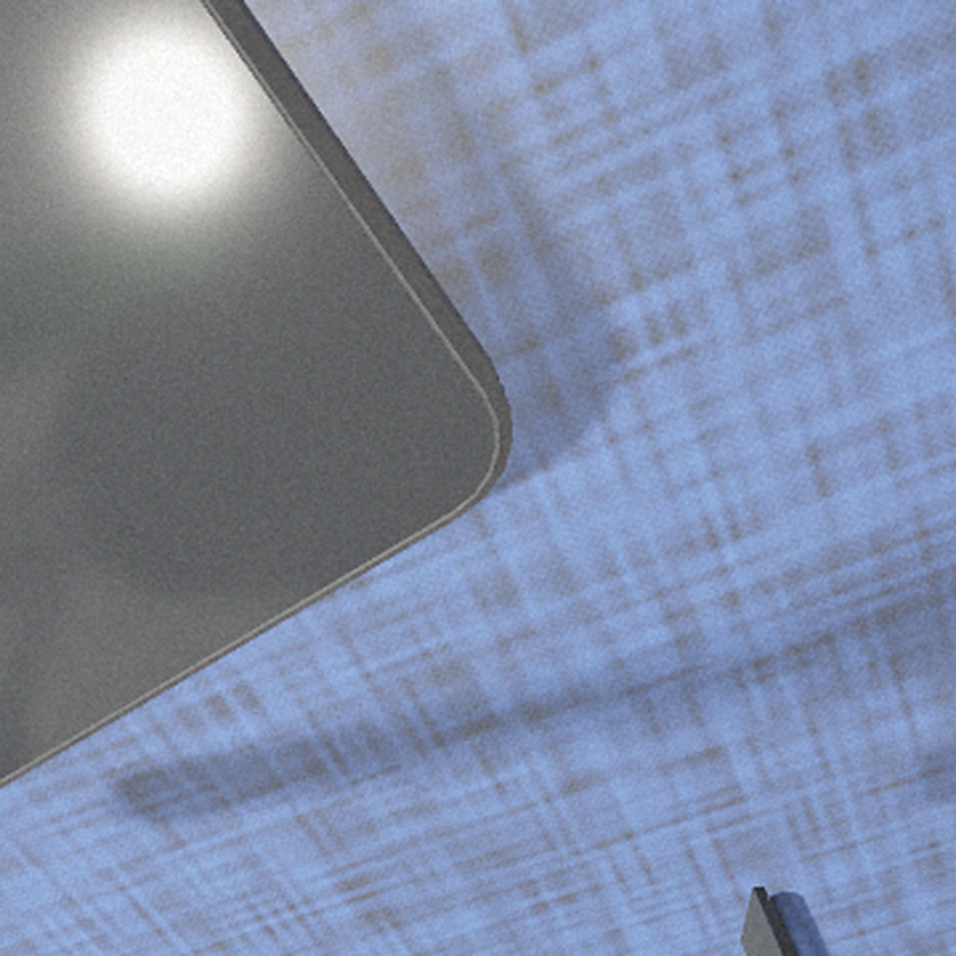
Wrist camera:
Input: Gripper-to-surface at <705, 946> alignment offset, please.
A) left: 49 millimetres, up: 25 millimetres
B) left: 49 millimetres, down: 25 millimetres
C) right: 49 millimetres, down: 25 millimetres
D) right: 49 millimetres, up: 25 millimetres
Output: C
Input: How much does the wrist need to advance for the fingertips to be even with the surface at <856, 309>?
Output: 13 millimetres
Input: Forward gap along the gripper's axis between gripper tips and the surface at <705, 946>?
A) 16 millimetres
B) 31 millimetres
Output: A
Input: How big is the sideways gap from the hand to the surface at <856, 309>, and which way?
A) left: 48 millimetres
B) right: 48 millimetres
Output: B
